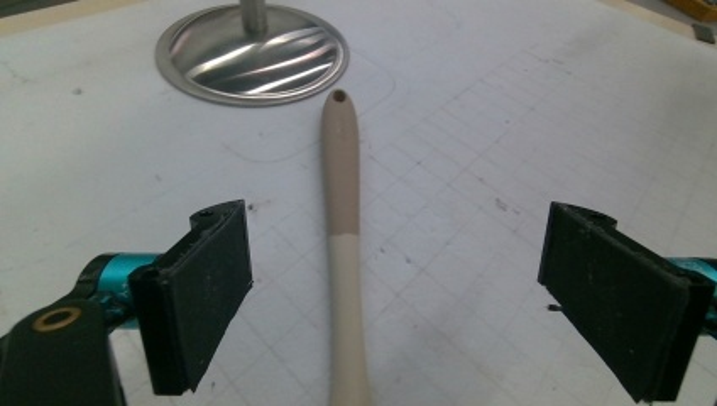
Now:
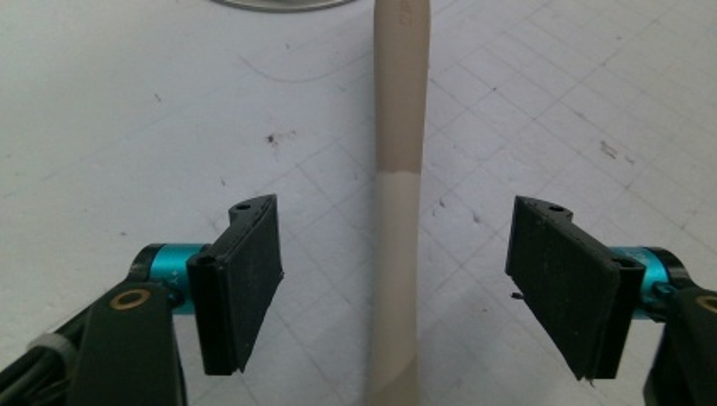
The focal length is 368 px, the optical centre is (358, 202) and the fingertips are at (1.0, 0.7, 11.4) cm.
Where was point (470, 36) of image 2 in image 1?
[400, 122]
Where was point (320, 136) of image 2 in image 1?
[289, 203]
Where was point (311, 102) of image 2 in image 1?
[281, 177]
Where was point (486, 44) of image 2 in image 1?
[411, 128]
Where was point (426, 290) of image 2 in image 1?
[372, 313]
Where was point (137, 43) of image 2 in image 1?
[138, 134]
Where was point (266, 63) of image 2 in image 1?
[244, 148]
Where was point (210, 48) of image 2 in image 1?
[198, 137]
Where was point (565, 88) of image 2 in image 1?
[470, 160]
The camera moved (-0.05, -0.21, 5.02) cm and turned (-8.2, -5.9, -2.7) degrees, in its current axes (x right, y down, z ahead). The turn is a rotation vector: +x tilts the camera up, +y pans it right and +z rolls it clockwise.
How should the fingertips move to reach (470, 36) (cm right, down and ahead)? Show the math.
Same point in image 1: (400, 122)
Lens distortion: small
Without the rotation = (400, 122) rotated by (8.2, 5.9, 2.7) degrees = (447, 66)
Shift in y = 66 - 36 = 30 px
Pixels from centre = 66 - 202 = -136 px
Depth = (focal length × move down - pixels from centre × move ahead) / shift = (368 × (-0.21) - (-136) × 5.02) / 30 = (-77.28 - (-682.72)) / 30 = 605.44 / 30 = 20.2 cm
Right of the camera = (x - centre x) × depth / focal length = (470 - 358) × 20.2 / 368 = 6.1 cm
Down from the camera = (y - centre y) × depth / focal length = (36 - 202) × 20.2 / 368 = -9.1 cm
Offset = (right, down, depth) - fingertips = (6.1, -9.1, 20.2) - (1.0, 0.7, 11.4) = (5.1, -9.8, 8.8) cm
Between the fingers? no
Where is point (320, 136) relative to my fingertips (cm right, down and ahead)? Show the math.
Same point in image 1: (289, 203)
Lens distortion: small
Without the rotation = (289, 203) rotated by (8.2, 5.9, 2.7) degrees = (328, 148)
Shift in y = 148 - 136 = 12 px
Pixels from centre = 148 - 202 = -54 px
Depth = (focal length × move down - pixels from centre × move ahead) / shift = (368 × (-0.21) - (-54) × 5.02) / 12 = (-77.28 - (-271.08)) / 12 = 193.8 / 12 = 16.2 cm
Right of the camera = (x - centre x) × depth / focal length = (320 - 358) × 16.2 / 368 = -1.7 cm
Down from the camera = (y - centre y) × depth / focal length = (136 - 202) × 16.2 / 368 = -2.9 cm
Offset = (right, down, depth) - fingertips = (-1.7, -2.9, 16.2) - (1.0, 0.7, 11.4) = (-2.7, -3.6, 4.8) cm
Between the fingers? no
